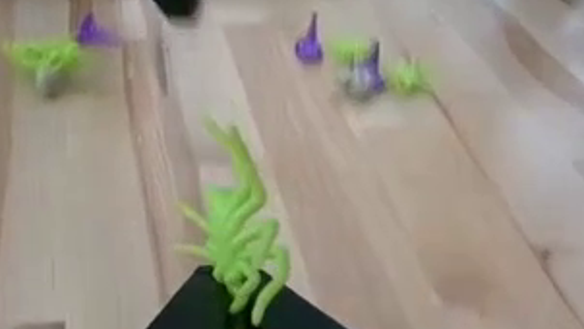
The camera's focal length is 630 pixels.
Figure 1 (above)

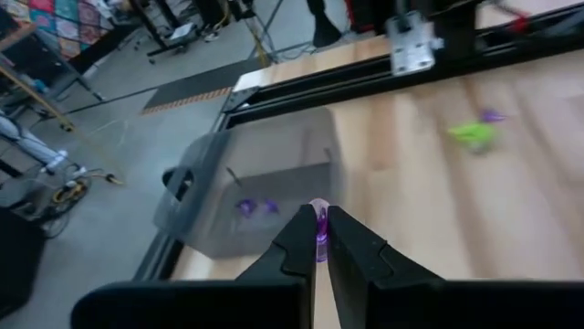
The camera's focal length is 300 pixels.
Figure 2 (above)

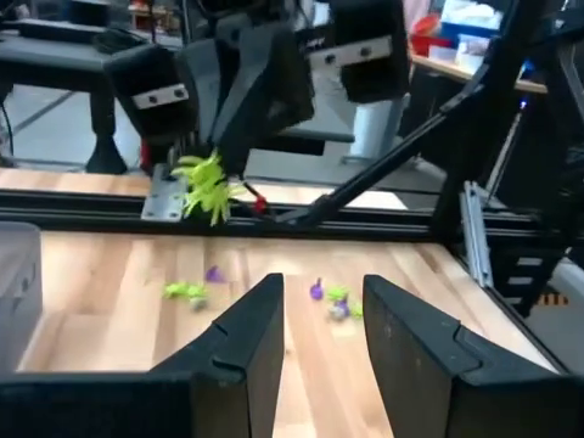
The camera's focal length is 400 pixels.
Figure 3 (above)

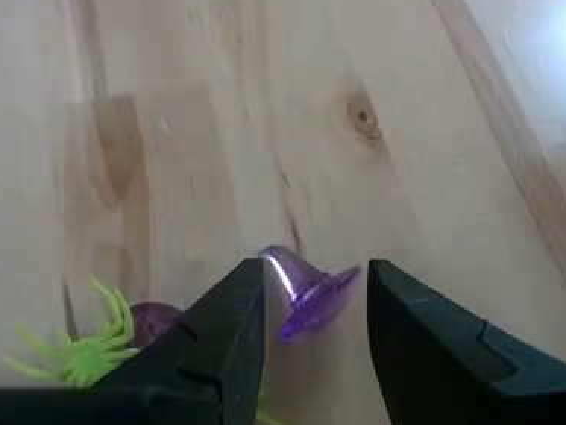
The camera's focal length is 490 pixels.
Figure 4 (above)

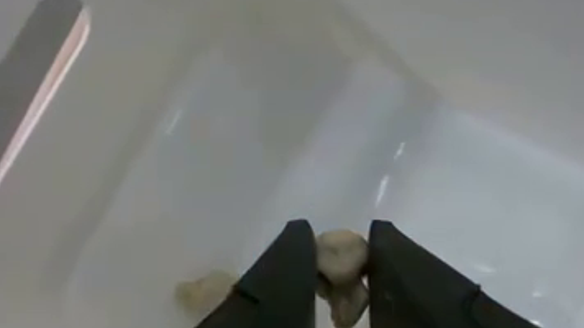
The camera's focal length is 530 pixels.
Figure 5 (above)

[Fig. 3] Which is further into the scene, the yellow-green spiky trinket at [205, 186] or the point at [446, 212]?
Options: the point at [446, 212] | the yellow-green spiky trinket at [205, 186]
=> the point at [446, 212]
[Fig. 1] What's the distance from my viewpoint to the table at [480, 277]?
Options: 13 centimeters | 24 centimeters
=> 24 centimeters
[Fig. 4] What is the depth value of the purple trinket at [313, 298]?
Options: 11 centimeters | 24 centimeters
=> 11 centimeters
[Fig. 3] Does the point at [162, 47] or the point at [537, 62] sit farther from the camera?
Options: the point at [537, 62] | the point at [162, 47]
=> the point at [537, 62]
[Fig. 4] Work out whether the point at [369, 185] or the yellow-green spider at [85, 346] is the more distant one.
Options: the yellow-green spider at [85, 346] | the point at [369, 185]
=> the point at [369, 185]
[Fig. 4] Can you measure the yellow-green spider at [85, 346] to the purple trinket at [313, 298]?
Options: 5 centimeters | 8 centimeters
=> 5 centimeters
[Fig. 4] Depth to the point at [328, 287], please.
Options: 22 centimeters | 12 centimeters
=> 12 centimeters
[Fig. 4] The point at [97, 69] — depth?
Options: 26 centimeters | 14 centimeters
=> 14 centimeters
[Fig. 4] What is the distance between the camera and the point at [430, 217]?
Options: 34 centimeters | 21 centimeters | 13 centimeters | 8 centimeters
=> 13 centimeters
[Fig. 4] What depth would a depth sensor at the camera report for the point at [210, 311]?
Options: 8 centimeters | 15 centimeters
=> 8 centimeters
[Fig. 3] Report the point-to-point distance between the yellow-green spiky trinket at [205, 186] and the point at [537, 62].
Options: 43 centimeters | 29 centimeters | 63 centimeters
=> 63 centimeters
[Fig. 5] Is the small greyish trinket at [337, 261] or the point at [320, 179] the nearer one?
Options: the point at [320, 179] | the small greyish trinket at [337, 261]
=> the small greyish trinket at [337, 261]
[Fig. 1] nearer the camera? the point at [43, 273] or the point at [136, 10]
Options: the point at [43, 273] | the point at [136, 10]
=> the point at [43, 273]
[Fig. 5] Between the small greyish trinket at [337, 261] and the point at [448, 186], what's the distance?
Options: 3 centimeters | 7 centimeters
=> 7 centimeters
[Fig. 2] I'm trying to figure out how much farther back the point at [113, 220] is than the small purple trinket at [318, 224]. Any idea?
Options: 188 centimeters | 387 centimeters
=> 188 centimeters
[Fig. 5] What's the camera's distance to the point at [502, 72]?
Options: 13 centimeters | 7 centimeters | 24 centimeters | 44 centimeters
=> 13 centimeters
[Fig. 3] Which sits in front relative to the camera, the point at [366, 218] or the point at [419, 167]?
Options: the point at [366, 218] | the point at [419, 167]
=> the point at [366, 218]
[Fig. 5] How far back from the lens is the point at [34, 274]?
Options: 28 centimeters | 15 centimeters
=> 15 centimeters
